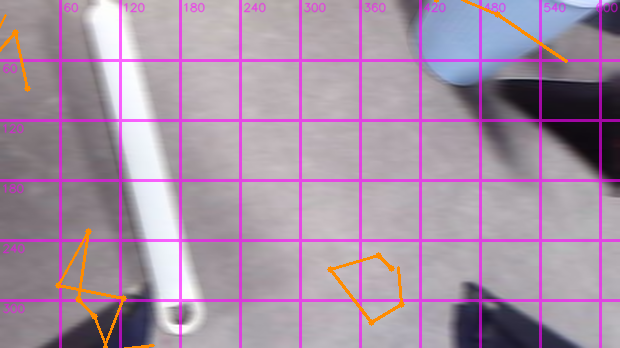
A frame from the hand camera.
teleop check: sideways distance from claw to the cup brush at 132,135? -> 8.5 cm to the left
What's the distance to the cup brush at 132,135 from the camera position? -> 32.3 cm
